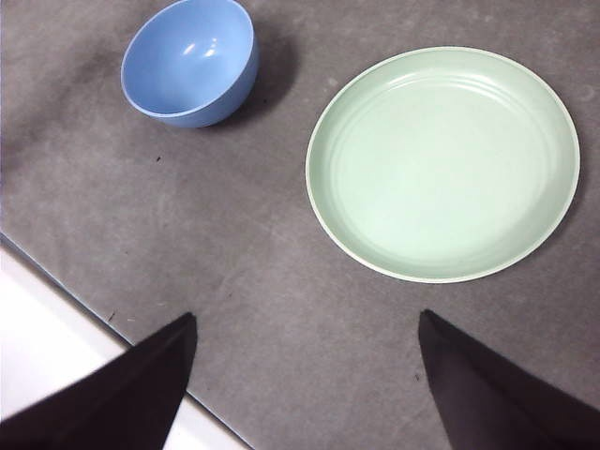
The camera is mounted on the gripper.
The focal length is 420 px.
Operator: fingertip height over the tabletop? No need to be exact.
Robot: 0.21 m.
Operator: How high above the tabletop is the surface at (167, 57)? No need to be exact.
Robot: 0.03 m.
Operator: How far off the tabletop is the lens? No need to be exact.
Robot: 0.33 m.
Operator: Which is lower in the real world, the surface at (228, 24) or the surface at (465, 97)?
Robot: The surface at (465, 97).
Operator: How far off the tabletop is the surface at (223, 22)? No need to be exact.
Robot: 0.04 m.
